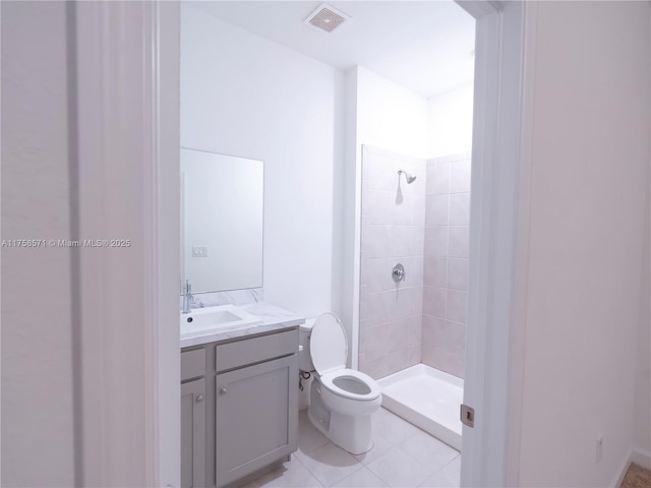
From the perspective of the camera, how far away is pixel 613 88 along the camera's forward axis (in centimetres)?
136

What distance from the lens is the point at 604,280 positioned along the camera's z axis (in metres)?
1.38

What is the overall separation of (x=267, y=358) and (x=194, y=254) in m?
0.78

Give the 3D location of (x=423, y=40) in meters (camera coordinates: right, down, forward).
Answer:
(0.65, -1.35, 2.14)

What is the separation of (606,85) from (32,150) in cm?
180

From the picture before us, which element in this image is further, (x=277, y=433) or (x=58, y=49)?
(x=277, y=433)

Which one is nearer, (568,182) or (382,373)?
(568,182)

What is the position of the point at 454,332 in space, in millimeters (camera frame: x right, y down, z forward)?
(1137, 786, 2855)

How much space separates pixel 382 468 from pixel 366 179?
1.95m

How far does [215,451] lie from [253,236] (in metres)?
1.23

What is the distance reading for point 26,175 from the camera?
29 cm

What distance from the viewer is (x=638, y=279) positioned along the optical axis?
1.87 meters

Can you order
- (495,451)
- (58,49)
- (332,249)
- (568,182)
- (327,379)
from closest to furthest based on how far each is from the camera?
(58,49) < (495,451) < (568,182) < (327,379) < (332,249)

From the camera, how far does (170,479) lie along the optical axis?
397 millimetres

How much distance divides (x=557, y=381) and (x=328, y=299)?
166 centimetres

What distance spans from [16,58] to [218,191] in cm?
182

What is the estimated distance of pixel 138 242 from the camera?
1.10ft

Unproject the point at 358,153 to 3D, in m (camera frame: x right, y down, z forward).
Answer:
(0.26, -0.70, 2.50)

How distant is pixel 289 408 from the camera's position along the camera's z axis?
1840 millimetres

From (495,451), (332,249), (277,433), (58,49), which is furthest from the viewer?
(332,249)

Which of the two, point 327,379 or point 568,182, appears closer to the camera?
point 568,182

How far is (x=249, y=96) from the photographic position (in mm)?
2133

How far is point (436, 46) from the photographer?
2209 millimetres
